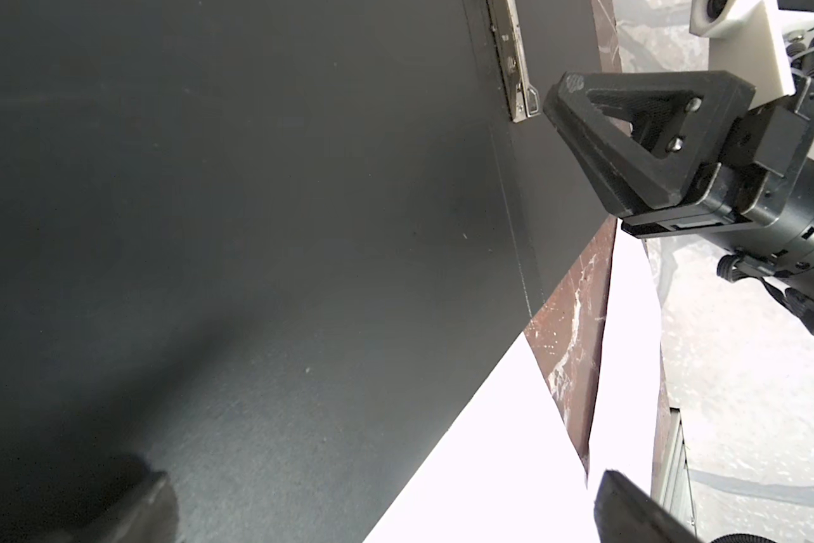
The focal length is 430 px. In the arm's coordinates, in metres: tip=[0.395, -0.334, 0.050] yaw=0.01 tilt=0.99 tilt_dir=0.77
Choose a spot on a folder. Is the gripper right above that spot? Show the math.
Folder: pixel (171, 136)
Where the gripper would land: (277, 461)
Offset right in the image ≈ -0.035 m
Offset up in the image ≈ 0.078 m
Image right, in the arm's axes = (cos(yaw), sin(yaw)) = (cos(0.01), sin(0.01)) = (1.000, 0.010)
Image up, in the arm's axes = (-sin(yaw), cos(yaw)) = (-0.010, 1.000)
Move = offset right × image right + offset up × image up = -0.035 × (1.000, 0.010) + 0.078 × (-0.010, 1.000) = (-0.036, 0.078) m
New position = tip + move = (0.395, -0.334) + (-0.036, 0.078) = (0.359, -0.256) m
Length of the move = √((-0.036)² + 0.078²) = 0.086 m
Lined up (within 0.02 m)? 0.086 ≥ 0.02, so no
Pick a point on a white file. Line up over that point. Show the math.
White file: pixel (468, 498)
Where the gripper would land: (277, 461)
Offset right in the image ≈ 0.104 m
Offset up in the image ≈ -0.037 m
Image right, in the arm's axes = (cos(yaw), sin(yaw)) = (cos(0.01), sin(0.01)) = (1.000, 0.010)
Image up, in the arm's axes = (-sin(yaw), cos(yaw)) = (-0.010, 1.000)
Move = offset right × image right + offset up × image up = 0.104 × (1.000, 0.010) + (-0.037) × (-0.010, 1.000) = (0.104, -0.036) m
New position = tip + move = (0.395, -0.334) + (0.104, -0.036) = (0.499, -0.370) m
Length of the move = √(0.104² + (-0.036)²) = 0.110 m
Lined up before moving (within 0.02 m)? 0.110 ≥ 0.02, so no
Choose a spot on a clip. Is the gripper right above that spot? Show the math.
Clip: pixel (503, 22)
Where the gripper would land: (277, 461)
Offset right in the image ≈ 0.134 m
Offset up in the image ≈ 0.191 m
Image right, in the arm's axes = (cos(yaw), sin(yaw)) = (cos(0.01), sin(0.01)) = (1.000, 0.010)
Image up, in the arm's axes = (-sin(yaw), cos(yaw)) = (-0.010, 1.000)
Move = offset right × image right + offset up × image up = 0.134 × (1.000, 0.010) + 0.191 × (-0.010, 1.000) = (0.132, 0.192) m
New position = tip + move = (0.395, -0.334) + (0.132, 0.192) = (0.527, -0.142) m
Length of the move = √(0.132² + 0.192²) = 0.233 m
Lined up (within 0.02 m)? 0.233 ≥ 0.02, so no
